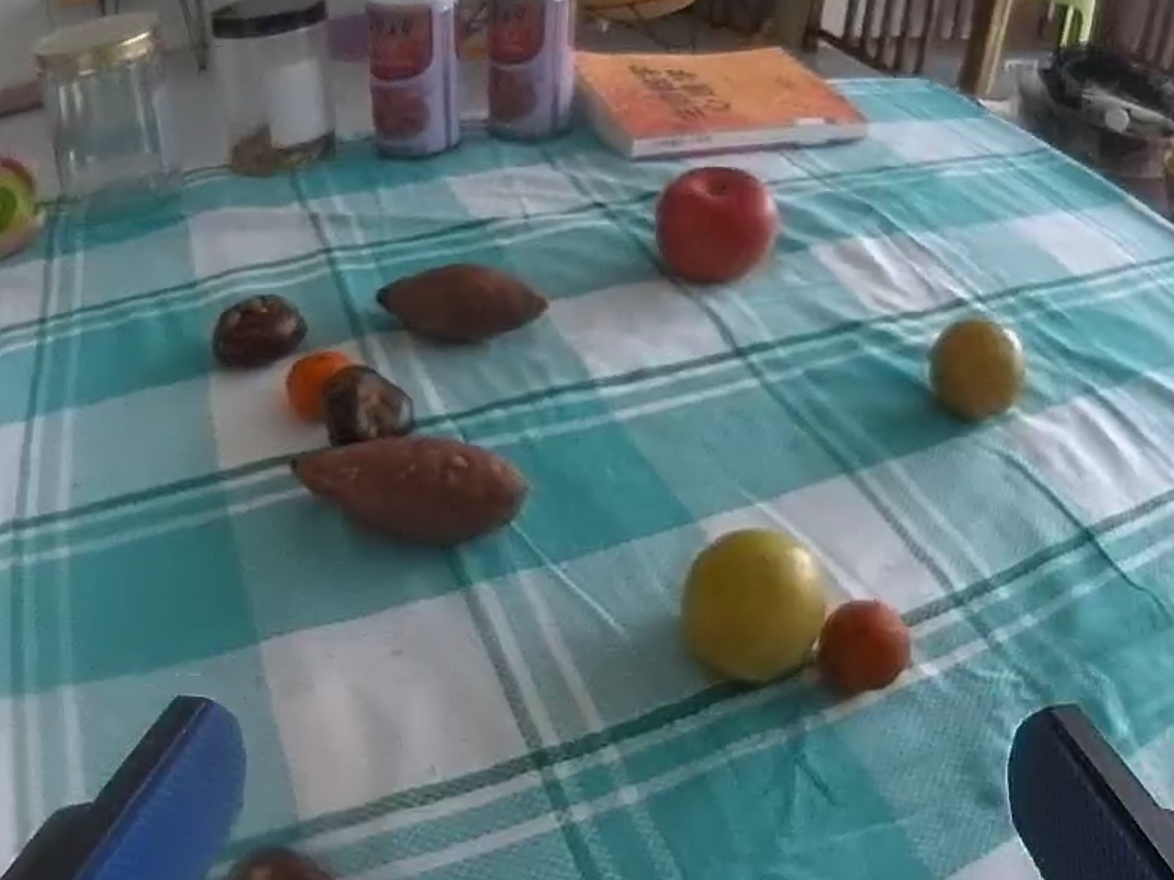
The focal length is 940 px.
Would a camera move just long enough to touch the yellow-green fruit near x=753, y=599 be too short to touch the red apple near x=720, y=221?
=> yes
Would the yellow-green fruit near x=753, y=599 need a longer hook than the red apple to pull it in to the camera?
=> no
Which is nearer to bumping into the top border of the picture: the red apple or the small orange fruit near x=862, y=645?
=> the red apple
